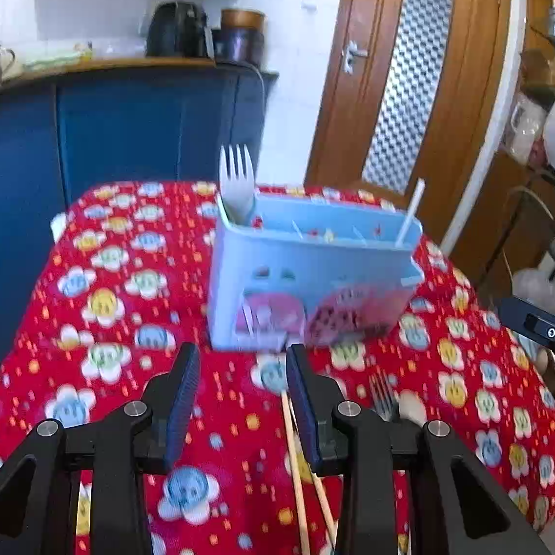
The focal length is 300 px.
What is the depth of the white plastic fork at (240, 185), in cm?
22.7
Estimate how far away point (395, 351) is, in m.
0.260
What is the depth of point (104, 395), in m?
0.191
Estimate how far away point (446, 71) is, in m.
0.966
